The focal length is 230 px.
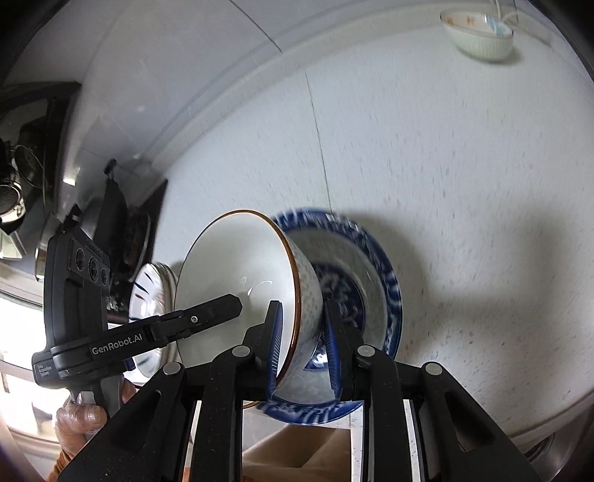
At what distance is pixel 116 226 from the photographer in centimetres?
40.5

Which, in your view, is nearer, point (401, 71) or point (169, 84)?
point (401, 71)

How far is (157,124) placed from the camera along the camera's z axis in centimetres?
40.8

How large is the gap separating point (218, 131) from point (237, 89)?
0.11 metres

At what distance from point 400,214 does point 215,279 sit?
0.18 m

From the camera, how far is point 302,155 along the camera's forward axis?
0.914ft

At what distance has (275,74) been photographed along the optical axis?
13.03 inches

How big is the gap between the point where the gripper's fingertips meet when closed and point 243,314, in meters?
0.08

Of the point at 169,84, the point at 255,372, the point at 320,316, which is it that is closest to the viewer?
the point at 255,372

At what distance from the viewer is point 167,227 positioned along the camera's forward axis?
43.7 centimetres

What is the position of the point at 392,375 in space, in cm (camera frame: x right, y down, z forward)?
(3.1, 4.2, 6.3)

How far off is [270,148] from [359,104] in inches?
5.78

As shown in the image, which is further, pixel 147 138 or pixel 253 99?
pixel 147 138

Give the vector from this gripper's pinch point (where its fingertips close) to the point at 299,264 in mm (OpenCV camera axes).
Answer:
(0, -29, -13)

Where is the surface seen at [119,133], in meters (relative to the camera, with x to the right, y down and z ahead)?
(-0.465, -0.302, 0.397)

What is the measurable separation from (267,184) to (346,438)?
31.4 centimetres

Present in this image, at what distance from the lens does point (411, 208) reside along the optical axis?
18.9cm

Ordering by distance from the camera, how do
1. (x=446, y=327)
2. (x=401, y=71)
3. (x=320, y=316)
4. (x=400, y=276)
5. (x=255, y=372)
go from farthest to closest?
1. (x=401, y=71)
2. (x=400, y=276)
3. (x=446, y=327)
4. (x=320, y=316)
5. (x=255, y=372)

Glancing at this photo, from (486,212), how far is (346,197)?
144 millimetres

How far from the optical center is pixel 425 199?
0.602 ft

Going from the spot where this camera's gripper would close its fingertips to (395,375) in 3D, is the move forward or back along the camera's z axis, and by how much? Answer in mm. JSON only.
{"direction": "back", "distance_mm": 66}

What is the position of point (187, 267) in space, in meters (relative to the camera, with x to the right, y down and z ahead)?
(-0.103, 0.017, 0.194)

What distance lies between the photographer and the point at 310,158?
0.885 ft

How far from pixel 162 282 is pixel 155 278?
0.92 inches

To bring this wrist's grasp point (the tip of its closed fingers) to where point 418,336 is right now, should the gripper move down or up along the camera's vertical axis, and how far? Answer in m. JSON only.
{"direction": "down", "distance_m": 0.035}

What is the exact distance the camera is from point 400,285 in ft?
0.59

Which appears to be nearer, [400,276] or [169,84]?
[400,276]
